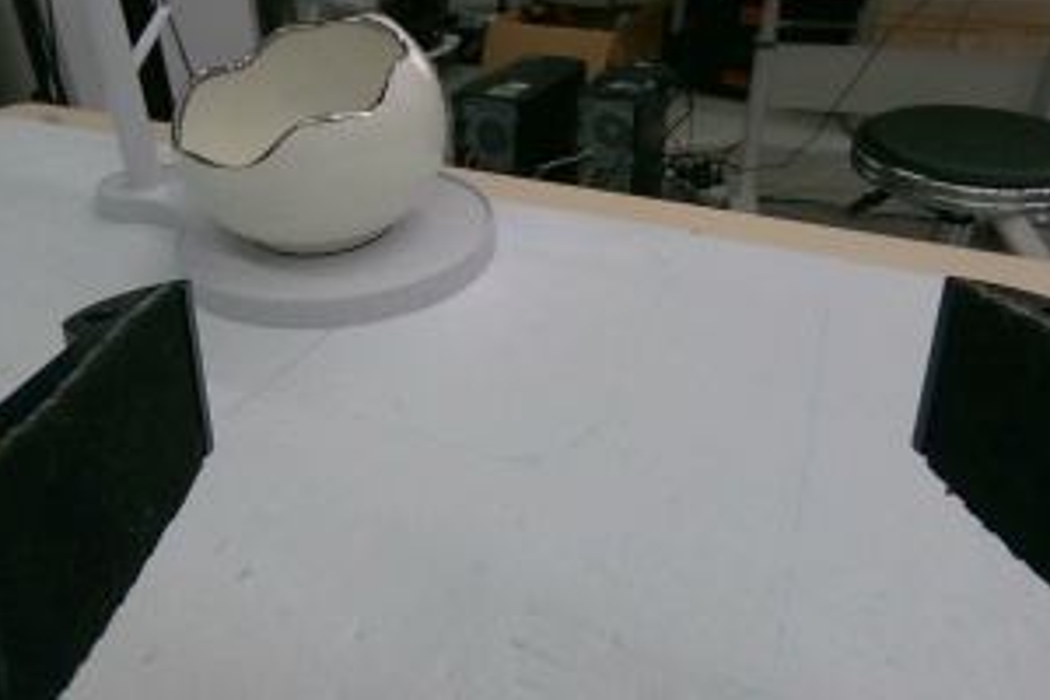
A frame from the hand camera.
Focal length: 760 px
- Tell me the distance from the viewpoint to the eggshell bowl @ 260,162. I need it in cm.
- 31.9 centimeters.
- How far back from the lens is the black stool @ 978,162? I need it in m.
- 0.981 meters.
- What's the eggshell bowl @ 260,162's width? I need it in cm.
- 12.4 centimeters.
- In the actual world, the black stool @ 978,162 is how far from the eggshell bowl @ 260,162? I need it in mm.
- 998 millimeters.
